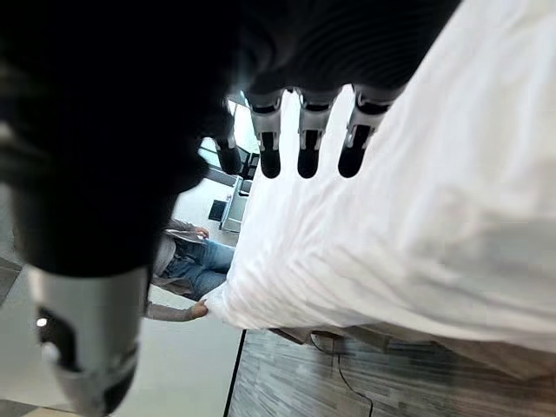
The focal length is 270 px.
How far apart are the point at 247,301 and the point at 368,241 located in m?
0.501

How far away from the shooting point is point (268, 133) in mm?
164

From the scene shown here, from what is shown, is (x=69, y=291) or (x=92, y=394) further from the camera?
(x=92, y=394)

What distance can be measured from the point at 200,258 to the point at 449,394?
0.907 meters

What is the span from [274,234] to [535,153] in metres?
0.413

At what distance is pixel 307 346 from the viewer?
4.745 ft

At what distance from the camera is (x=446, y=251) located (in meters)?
0.183

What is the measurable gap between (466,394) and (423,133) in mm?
696

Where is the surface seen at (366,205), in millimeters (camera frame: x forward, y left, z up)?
(268, -99, 16)

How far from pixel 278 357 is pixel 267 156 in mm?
1836

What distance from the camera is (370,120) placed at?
0.399 feet

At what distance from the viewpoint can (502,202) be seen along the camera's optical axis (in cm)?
15.6

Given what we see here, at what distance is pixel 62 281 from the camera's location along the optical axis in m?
0.079

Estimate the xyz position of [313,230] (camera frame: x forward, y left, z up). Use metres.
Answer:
(0.361, -0.063, -0.012)

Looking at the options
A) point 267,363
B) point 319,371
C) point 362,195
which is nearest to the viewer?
point 362,195

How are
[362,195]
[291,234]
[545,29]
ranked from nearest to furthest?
[545,29] < [362,195] < [291,234]

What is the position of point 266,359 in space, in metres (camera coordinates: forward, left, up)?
(1.987, -0.003, -1.008)

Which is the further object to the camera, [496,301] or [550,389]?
[550,389]

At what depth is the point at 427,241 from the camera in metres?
0.194

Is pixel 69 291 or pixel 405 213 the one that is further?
pixel 405 213

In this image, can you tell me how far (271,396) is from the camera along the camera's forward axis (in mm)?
1691

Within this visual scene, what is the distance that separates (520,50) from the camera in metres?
0.175

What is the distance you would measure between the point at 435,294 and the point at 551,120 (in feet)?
0.404
